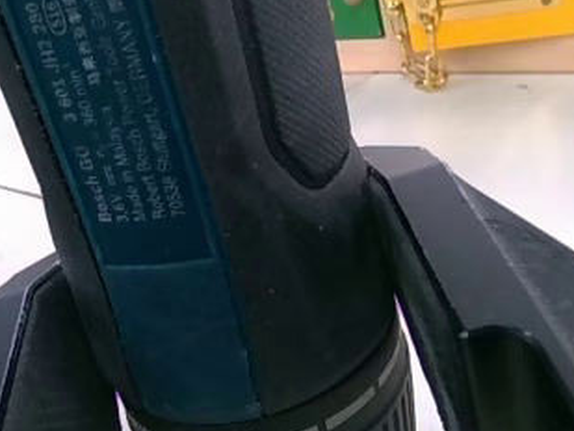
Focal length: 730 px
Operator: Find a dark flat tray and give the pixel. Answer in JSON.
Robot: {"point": null}
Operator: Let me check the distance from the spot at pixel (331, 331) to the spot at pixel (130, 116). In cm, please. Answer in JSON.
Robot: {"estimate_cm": 3.1}
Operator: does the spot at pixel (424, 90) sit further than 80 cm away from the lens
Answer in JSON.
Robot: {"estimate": false}
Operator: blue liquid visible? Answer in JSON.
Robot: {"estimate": false}
